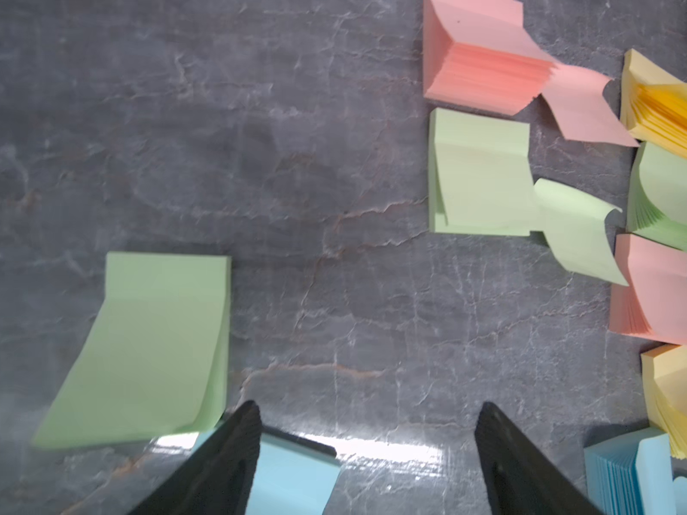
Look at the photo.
Between pixel column 28, row 371 and pixel column 488, row 236, the object deeper in the scene is pixel column 488, row 236.
The camera is separated from pixel column 149, row 184 by 6 inches.
The estimated depth of pixel column 298, row 229 from the camera is 7 inches.
From the lens, pixel column 466, row 367 is about 7 inches away.
